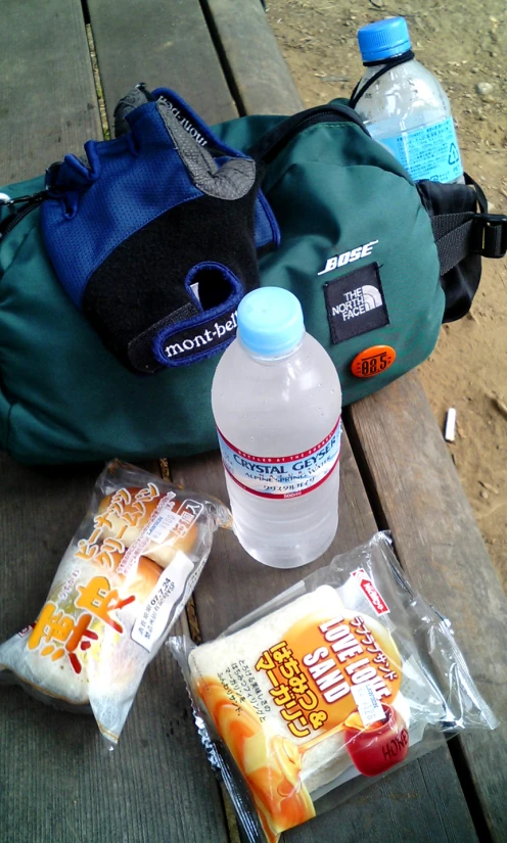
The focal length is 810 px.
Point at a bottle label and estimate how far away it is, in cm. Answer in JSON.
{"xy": [282, 467], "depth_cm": 43.8}
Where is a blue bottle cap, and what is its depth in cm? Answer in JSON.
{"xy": [270, 321], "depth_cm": 38.7}
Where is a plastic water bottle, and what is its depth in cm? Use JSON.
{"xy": [279, 432], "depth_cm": 49.0}
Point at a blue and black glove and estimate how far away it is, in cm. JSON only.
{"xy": [157, 233], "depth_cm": 48.0}
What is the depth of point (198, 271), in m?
0.482
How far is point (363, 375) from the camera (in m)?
0.551
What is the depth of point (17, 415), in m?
0.521
